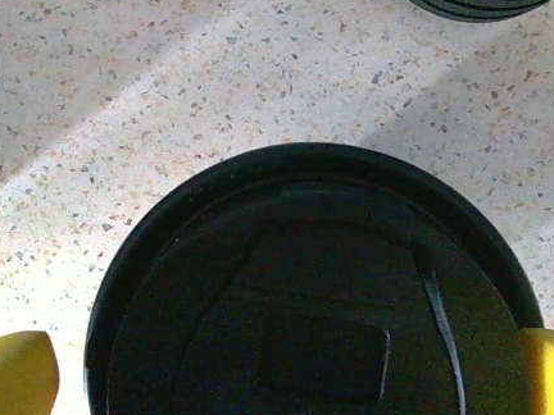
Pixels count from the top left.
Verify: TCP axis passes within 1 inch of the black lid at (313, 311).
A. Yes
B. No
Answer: A. Yes
